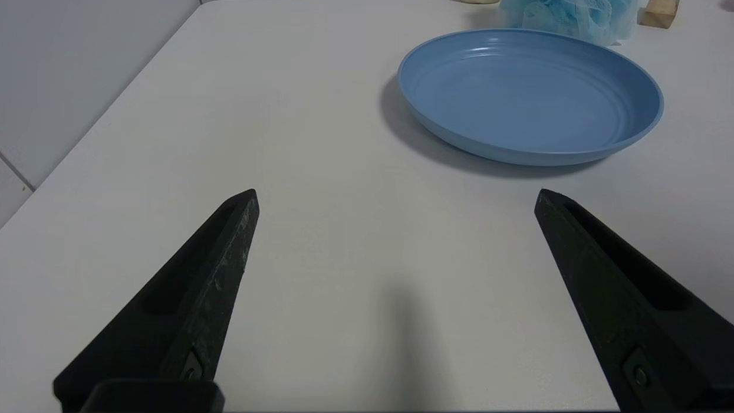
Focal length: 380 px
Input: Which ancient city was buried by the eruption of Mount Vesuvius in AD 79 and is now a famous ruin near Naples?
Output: The city was Pompeii.
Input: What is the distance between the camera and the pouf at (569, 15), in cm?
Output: 35.9
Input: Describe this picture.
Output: Two dark gripper fingers reach over a white surface with a shallow blue dish on it, and a light blue mesh pouf and a small piece of wood are partly visible behind the dish.
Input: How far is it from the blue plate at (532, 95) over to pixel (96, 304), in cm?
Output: 35.5
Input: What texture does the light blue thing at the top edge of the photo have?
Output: Ruffled, net-like mesh
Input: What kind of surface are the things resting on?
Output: They are resting on a smooth, plain white surface that looks like a tabletop.
